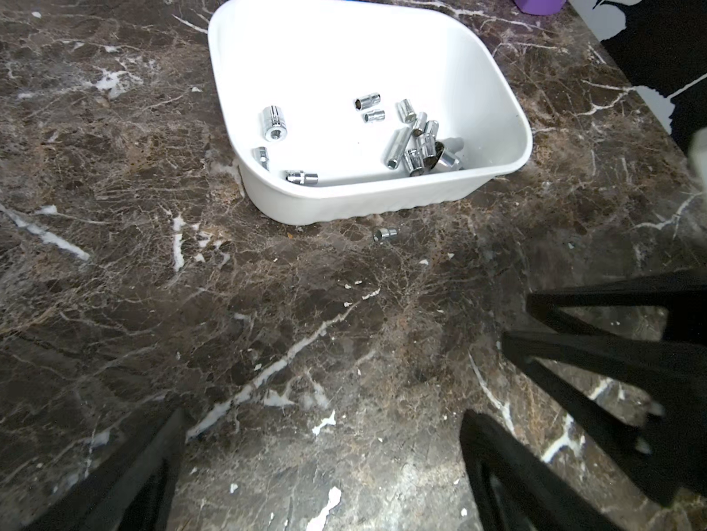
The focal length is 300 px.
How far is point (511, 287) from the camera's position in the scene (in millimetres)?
283

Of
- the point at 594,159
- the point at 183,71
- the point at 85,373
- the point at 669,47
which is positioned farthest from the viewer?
the point at 669,47

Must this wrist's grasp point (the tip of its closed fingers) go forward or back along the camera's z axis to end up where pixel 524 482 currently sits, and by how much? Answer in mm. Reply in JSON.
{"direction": "back", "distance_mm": 20}

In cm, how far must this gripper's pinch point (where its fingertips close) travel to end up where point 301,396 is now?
10.5

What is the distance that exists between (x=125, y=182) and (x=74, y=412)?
141mm

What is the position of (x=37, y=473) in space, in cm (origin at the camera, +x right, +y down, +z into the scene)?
(-16.1, 9.9, 13.9)

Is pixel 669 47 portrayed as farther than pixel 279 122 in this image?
Yes

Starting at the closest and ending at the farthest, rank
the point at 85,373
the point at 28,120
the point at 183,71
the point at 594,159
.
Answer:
the point at 85,373
the point at 28,120
the point at 183,71
the point at 594,159

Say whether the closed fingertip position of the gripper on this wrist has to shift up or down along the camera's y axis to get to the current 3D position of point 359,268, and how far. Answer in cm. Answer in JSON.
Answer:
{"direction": "up", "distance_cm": 4.7}

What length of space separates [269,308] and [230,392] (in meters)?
0.055

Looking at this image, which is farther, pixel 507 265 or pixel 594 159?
pixel 594 159

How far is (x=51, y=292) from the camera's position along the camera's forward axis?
6.48 inches

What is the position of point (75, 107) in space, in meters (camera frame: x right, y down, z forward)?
(-0.210, -0.112, 0.204)

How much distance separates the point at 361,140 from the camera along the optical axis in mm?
276

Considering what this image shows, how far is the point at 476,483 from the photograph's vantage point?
9.6 cm

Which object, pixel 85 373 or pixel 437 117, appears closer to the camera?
pixel 85 373

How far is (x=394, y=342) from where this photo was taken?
0.746 feet

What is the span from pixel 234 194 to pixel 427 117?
8.19 inches

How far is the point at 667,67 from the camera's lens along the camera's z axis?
1.650ft

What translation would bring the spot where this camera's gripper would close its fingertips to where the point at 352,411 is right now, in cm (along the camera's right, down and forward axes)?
(0.7, 4.2, 10.5)

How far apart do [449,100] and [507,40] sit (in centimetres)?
24.3

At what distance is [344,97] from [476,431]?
0.282 metres

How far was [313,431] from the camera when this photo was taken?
0.189m

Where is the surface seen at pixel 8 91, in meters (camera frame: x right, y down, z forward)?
(-0.252, -0.119, 0.192)

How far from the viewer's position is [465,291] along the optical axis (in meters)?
0.265

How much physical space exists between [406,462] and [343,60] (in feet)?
1.035

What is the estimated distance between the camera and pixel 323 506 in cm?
17.8
